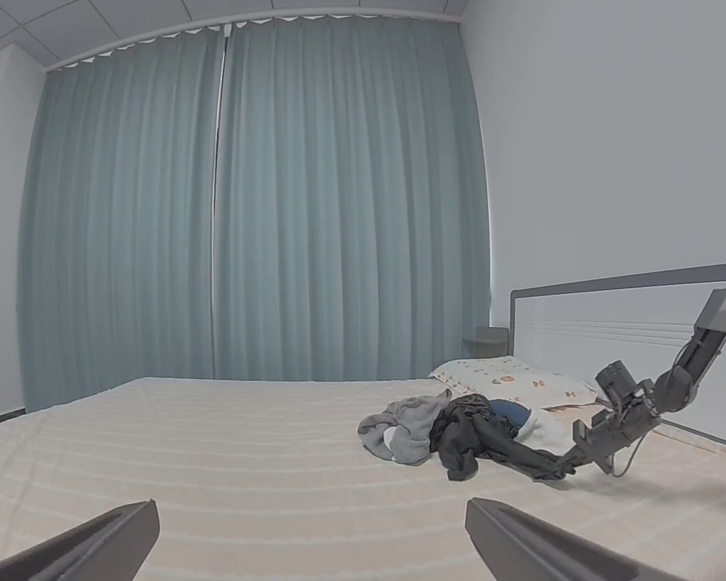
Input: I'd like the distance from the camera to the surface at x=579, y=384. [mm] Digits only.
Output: 1098
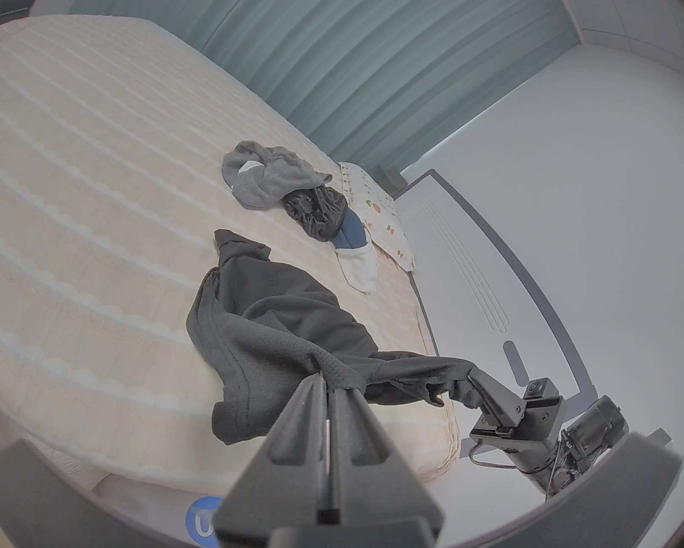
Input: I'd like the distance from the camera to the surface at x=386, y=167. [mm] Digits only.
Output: 1648
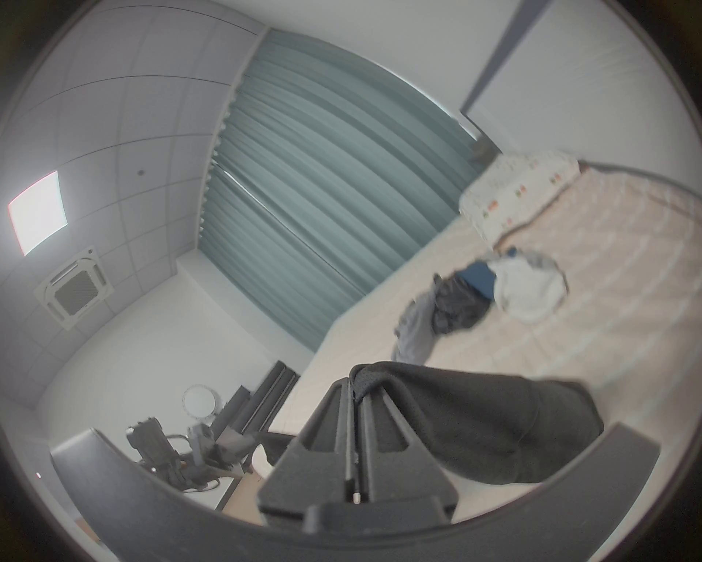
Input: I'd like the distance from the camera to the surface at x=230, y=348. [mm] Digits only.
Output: 2557
